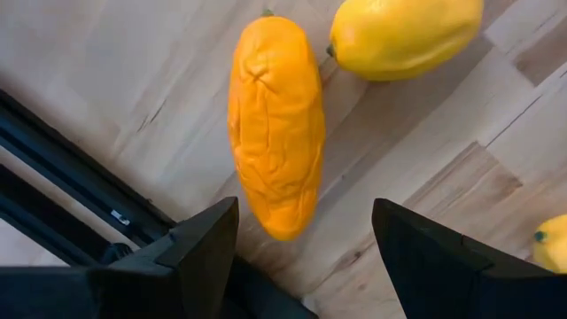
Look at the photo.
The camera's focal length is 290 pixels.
- Is the gripper lined up with the lemon to within 4 centimetres? Format: JSON
- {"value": false}
- does the gripper need to shift right to line up with the orange fruit
Format: JSON
- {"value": false}
- Am I supposed to move up or down in my camera frame to point at the orange fruit? Format: JSON
- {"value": "up"}
- Measured only along the gripper's pointing direction, how far away from the fingertips is the lemon (centimetres)? Format: JSON
- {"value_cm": 3.1}
- Compute the distance along the gripper's forward axis from the finger tips to the orange fruit. Measure in centimetres. Format: JSON
- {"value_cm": 3.4}
